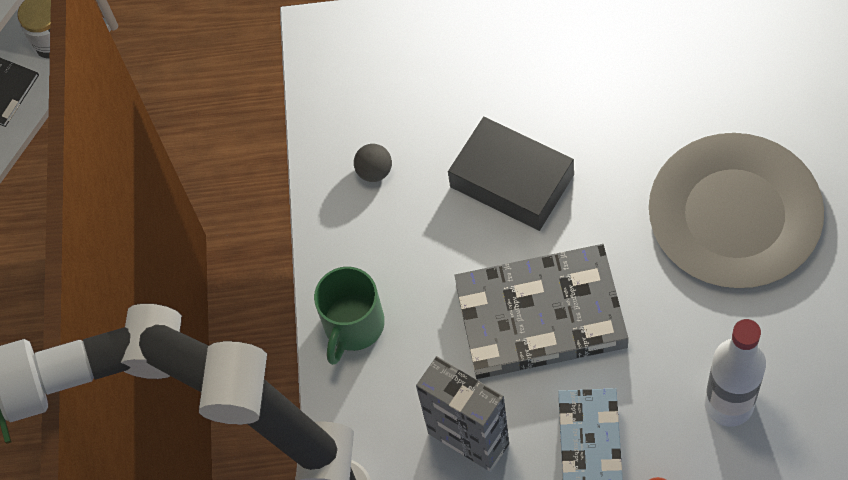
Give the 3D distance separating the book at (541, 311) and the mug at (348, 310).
25 cm
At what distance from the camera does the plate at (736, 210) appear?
210 cm
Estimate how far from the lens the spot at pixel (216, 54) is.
311 cm
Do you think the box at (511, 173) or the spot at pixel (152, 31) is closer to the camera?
the box at (511, 173)
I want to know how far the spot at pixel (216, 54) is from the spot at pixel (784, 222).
137 cm
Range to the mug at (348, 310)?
208 cm
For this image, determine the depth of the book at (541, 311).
203 cm
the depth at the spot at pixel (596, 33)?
223 cm
